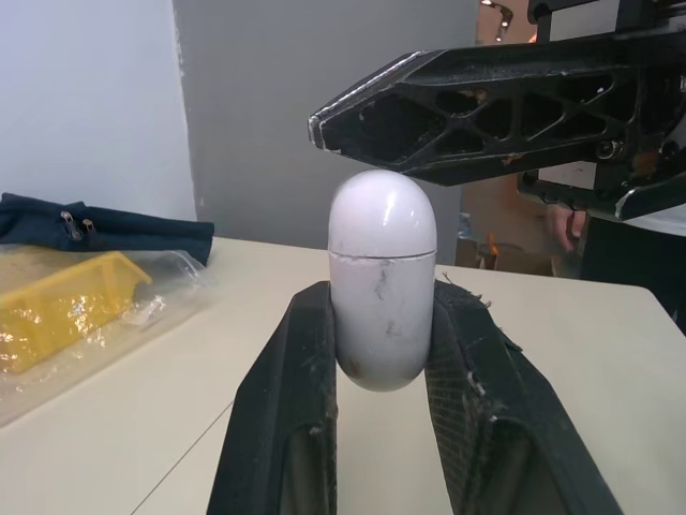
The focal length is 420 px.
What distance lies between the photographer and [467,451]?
2.51 inches

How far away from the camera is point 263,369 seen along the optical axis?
0.221ft

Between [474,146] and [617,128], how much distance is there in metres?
0.041

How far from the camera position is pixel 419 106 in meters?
0.091

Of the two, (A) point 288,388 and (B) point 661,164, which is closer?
(A) point 288,388

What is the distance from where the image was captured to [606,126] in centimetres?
10.6

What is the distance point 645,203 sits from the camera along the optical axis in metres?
0.120

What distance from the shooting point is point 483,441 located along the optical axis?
6.0cm

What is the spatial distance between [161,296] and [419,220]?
46.7cm

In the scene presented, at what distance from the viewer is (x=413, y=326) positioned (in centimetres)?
7.8

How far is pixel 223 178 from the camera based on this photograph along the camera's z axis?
84.4 cm

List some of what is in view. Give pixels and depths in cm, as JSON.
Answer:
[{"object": "white pill-shaped earbud case", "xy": [381, 274], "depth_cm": 7.6}]

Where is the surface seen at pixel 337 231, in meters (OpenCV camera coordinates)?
(-0.002, -0.005, 0.081)

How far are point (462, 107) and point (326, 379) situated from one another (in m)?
0.066

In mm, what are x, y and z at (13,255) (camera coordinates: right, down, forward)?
(-404, -6, 502)

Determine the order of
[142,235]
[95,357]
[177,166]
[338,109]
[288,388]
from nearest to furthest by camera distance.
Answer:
[288,388] → [338,109] → [95,357] → [142,235] → [177,166]

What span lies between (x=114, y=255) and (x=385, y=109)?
1.588 ft

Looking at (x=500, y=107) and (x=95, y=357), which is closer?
(x=500, y=107)
